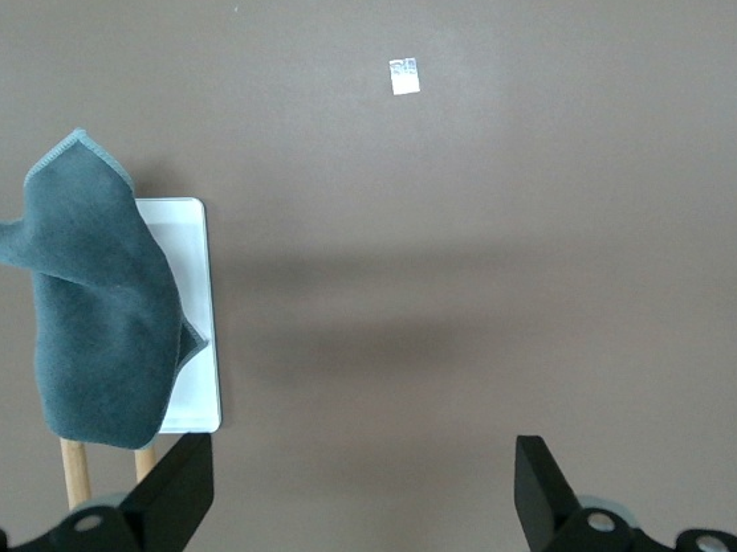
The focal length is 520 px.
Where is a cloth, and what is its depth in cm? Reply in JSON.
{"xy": [97, 324], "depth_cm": 34.8}
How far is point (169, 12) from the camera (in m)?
0.456
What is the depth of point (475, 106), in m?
0.476
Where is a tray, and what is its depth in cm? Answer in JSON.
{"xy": [194, 311], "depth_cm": 50.1}
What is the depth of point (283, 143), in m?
0.479
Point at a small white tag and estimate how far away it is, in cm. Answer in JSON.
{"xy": [404, 77], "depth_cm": 47.0}
